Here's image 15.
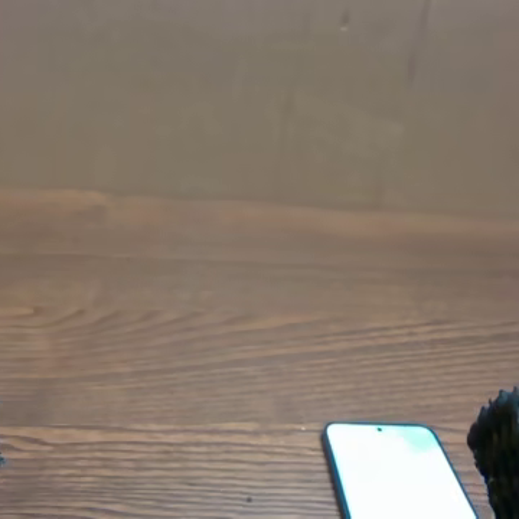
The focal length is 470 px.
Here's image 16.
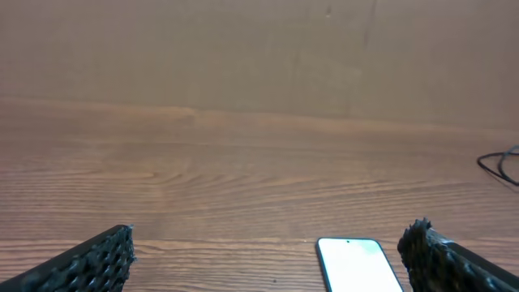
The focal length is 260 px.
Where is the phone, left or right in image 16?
right
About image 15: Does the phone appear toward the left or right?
right
